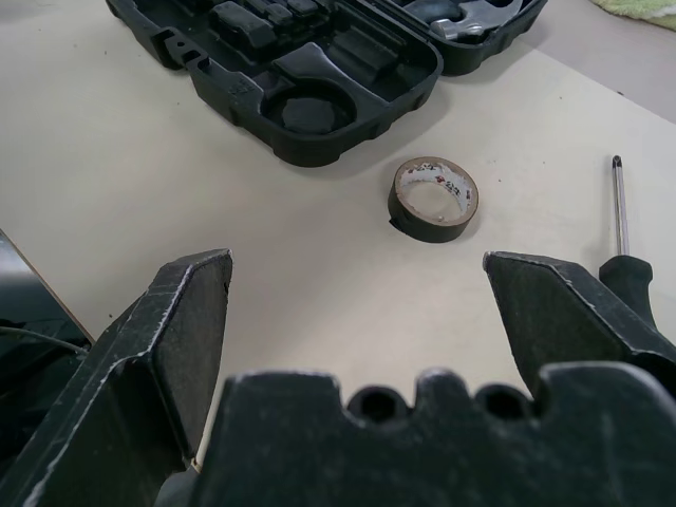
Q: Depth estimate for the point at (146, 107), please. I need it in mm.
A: Around 271 mm.
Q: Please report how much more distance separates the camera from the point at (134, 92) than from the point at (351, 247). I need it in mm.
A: About 53 mm further away.
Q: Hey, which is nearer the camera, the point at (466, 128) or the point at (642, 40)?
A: the point at (466, 128)
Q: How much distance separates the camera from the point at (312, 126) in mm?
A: It's 251 mm away.
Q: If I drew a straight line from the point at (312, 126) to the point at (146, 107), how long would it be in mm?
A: It's about 113 mm.
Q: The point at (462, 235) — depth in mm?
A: That's 233 mm.
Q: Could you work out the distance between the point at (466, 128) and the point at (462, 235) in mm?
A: Close to 83 mm.
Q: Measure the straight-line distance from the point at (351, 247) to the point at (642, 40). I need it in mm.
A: 322 mm
